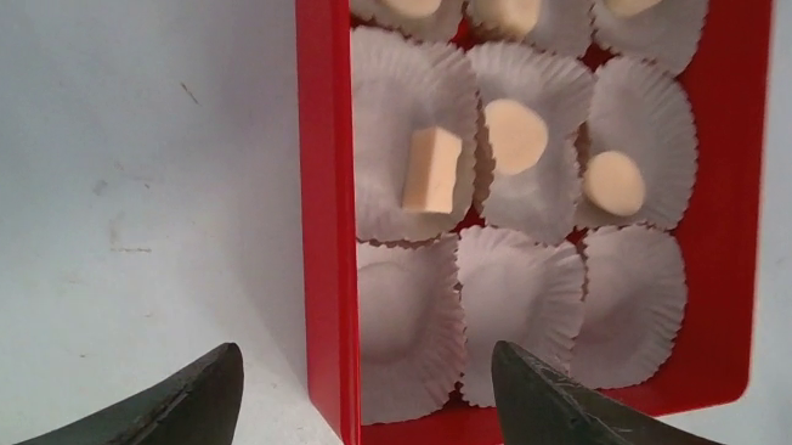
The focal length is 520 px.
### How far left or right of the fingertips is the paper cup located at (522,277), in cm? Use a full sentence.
With respect to the gripper tips, the lateral displacement of the paper cup located at (522,277) is 7.4cm to the right.

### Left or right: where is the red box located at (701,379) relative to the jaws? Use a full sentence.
In the photo, the red box located at (701,379) is found to the right of the gripper.

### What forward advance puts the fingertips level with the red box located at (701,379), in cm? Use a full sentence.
Measured along the approach axis, the fingertips are short of the red box located at (701,379) by 5.0cm.

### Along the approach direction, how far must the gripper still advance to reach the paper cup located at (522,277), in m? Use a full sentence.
The approach-axis offset between the TCP and the paper cup located at (522,277) is 0.083m.

